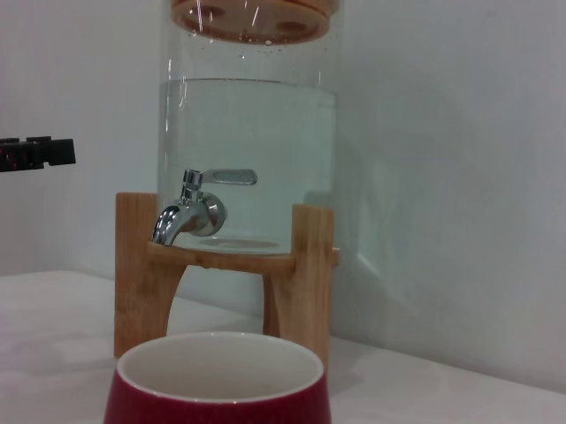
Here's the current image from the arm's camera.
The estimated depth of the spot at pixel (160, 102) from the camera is 43.7 cm.
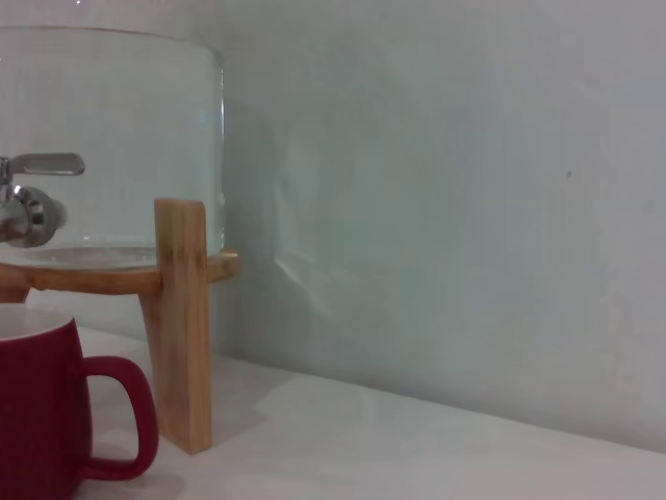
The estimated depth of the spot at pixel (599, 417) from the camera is 40.2 cm.
